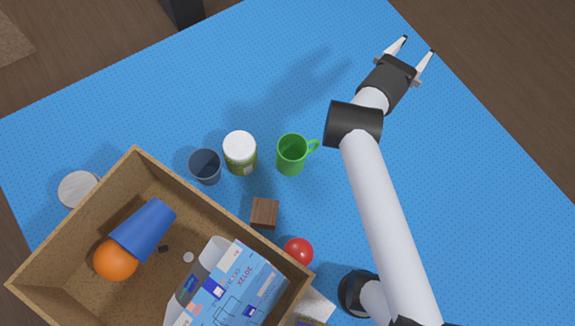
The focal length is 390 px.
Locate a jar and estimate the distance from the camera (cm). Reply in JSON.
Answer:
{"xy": [240, 153], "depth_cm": 79.1}

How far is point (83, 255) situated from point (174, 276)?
0.601ft

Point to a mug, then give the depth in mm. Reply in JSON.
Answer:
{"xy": [293, 151], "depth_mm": 905}

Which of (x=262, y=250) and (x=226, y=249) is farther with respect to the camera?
(x=262, y=250)

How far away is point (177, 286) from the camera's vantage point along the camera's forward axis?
789 millimetres

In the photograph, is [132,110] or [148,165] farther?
[132,110]

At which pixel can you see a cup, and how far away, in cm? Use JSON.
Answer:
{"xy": [205, 166], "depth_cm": 87.6}

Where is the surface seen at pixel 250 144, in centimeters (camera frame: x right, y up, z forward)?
(-7.6, 3.8, 79.8)

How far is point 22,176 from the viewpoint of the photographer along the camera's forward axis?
85.2 cm

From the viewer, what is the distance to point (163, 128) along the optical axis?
910 millimetres

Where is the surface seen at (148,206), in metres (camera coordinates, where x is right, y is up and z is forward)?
(-0.256, -0.080, 0.716)

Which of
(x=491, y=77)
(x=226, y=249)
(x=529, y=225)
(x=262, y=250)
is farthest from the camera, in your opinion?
(x=491, y=77)

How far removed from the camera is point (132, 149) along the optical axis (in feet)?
2.321

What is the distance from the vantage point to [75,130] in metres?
0.896

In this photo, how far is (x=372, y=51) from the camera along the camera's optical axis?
1.017 meters

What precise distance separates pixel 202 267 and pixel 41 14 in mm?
1722

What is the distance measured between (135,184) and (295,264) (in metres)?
0.372

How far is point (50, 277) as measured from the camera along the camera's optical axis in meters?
0.716

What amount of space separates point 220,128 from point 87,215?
13.55 inches

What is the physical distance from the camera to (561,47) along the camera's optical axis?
1876mm
